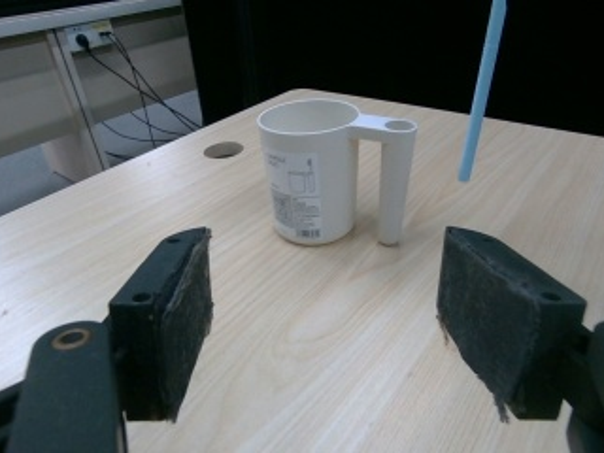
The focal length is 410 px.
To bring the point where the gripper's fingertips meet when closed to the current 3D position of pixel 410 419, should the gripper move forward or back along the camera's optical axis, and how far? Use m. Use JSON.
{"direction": "forward", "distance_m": 0.094}

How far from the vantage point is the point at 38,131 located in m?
1.374

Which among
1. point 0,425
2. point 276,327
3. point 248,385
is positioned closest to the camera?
point 0,425

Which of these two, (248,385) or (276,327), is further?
(276,327)

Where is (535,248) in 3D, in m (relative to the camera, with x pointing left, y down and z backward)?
(-0.177, 0.017, -0.314)

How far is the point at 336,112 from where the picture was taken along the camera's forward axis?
32.4cm

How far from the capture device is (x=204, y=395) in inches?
8.86

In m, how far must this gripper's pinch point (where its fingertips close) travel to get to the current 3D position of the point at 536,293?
0.055

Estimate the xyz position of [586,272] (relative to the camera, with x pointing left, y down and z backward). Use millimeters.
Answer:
(-198, 32, -289)

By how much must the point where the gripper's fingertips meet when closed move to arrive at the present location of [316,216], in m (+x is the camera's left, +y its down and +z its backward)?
(-0.003, -0.015, -0.194)

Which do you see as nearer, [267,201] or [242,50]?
[267,201]

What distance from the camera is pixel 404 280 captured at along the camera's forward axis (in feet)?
0.957

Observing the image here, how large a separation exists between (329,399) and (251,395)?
4.2 cm

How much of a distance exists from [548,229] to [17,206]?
192.1cm

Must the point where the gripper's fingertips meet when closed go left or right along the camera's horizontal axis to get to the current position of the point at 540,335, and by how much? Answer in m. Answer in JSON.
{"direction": "right", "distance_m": 0.033}

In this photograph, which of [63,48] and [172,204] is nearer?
[172,204]

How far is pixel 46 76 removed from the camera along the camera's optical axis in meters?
1.341

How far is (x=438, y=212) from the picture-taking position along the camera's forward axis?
0.361 meters

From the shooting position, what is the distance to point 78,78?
140.5cm

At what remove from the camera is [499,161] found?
1.408 ft

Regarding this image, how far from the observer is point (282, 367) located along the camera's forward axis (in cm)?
23.8

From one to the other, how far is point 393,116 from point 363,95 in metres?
0.691

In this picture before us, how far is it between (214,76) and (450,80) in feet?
2.737

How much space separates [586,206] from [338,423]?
0.966 feet

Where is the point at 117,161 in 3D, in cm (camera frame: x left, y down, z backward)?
(86.8, -30.7, -190.5)

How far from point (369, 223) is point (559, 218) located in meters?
0.158

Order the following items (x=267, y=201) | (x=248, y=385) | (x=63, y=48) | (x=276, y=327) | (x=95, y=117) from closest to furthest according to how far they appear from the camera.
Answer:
(x=248, y=385) < (x=276, y=327) < (x=267, y=201) < (x=63, y=48) < (x=95, y=117)
